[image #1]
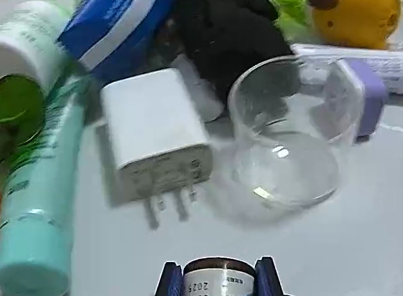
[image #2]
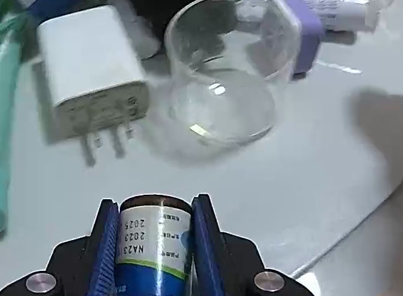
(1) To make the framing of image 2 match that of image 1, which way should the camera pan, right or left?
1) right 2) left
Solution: 2)
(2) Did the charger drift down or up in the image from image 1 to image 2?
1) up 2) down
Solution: 1)
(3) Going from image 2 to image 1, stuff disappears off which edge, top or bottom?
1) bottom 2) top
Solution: 1)
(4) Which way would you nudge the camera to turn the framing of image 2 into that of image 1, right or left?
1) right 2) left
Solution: 2)
